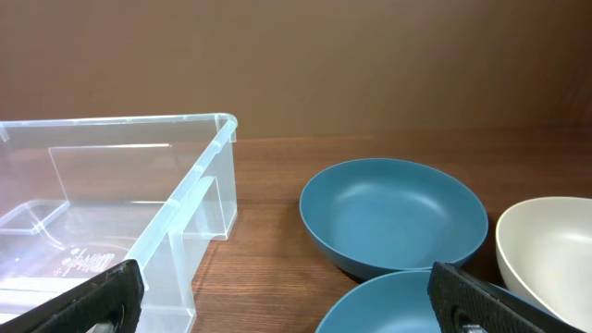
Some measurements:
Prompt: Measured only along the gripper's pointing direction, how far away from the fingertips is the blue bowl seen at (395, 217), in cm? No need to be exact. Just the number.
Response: 25

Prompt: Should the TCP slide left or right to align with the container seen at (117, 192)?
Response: left

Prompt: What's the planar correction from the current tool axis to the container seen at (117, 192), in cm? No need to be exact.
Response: left: 26, then down: 15

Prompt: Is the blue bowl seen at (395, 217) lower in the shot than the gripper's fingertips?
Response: no

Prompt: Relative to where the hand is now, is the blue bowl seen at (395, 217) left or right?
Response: right

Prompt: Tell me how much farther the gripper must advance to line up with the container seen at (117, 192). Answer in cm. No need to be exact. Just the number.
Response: 31

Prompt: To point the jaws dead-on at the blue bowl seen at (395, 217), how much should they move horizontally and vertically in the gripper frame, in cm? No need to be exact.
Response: right: 13, then down: 15

